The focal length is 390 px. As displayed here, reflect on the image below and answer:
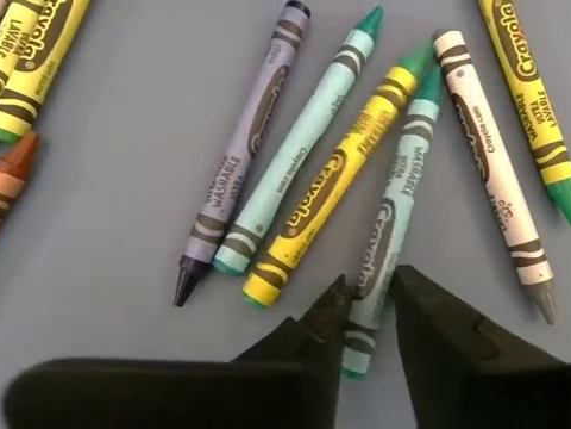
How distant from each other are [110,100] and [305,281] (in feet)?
0.25

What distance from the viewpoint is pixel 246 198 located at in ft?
0.37

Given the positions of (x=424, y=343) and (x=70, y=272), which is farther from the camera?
(x=70, y=272)

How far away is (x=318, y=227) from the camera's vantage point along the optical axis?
0.343 ft

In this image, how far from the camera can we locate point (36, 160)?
115 millimetres

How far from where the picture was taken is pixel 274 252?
0.10 meters

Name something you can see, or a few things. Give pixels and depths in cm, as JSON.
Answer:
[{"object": "pale teal crayon", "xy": [388, 227], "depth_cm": 10.2}, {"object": "yellow crayon", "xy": [331, 179], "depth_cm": 10.4}]

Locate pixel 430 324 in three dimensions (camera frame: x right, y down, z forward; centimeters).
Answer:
(2.7, 2.1, 6.9)

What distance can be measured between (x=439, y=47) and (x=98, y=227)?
0.11 m

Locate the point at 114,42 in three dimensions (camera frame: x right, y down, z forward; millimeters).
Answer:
(-50, -51, 120)

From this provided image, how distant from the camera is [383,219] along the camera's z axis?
0.337ft

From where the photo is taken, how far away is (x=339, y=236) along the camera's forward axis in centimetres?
10.9

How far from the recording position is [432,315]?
7.1 centimetres

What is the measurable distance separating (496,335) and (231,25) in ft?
0.36

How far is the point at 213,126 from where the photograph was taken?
0.378ft

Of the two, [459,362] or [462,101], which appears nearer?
[459,362]

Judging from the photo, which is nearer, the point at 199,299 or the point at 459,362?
the point at 459,362

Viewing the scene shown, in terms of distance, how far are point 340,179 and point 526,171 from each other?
0.191 ft
